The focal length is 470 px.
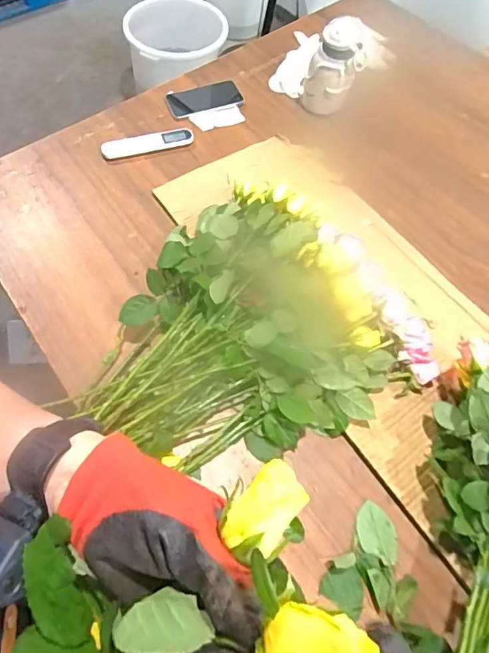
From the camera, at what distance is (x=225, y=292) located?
2.174 ft

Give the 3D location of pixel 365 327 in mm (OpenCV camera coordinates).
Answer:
(161, -6, 698)

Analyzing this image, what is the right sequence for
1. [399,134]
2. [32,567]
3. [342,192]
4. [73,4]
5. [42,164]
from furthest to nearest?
[73,4], [399,134], [342,192], [42,164], [32,567]

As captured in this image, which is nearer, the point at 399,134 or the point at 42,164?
the point at 42,164

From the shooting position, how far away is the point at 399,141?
97.3cm

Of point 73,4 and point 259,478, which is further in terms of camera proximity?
point 73,4

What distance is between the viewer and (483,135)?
3.452 feet

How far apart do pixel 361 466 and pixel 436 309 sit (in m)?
0.283

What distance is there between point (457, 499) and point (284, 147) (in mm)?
635

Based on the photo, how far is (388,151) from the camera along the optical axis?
3.128 feet

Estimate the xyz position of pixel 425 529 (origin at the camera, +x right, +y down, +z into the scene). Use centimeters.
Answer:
(20.7, 23.1, 66.4)

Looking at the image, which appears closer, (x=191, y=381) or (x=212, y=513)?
(x=212, y=513)

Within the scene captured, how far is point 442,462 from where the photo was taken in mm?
679

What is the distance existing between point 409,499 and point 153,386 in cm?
34.3

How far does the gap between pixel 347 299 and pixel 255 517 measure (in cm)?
49.4

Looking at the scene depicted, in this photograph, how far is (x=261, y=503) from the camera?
0.240 m

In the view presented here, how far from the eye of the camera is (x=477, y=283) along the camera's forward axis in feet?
2.831

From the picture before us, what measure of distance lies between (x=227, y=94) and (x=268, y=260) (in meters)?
0.461

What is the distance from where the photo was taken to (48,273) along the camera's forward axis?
2.358 feet

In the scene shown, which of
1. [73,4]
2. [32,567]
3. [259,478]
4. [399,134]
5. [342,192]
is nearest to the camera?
[259,478]

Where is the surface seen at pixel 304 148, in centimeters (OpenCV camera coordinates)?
(11.8, -35.8, 92.5)

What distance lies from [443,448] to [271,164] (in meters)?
0.527

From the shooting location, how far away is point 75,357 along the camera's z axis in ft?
2.208
